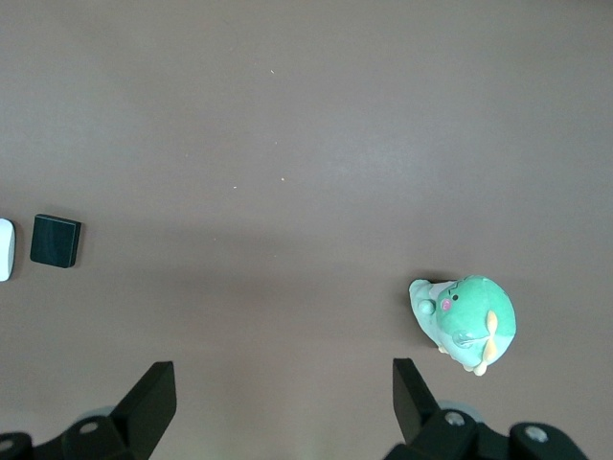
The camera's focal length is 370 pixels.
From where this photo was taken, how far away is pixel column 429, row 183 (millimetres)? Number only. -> 633
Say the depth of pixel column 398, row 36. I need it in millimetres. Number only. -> 606
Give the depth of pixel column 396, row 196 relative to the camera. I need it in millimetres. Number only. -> 636
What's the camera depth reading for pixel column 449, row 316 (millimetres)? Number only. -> 501
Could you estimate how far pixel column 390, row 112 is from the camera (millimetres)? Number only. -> 620
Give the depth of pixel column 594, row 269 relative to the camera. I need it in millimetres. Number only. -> 644
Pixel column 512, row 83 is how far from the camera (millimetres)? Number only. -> 611
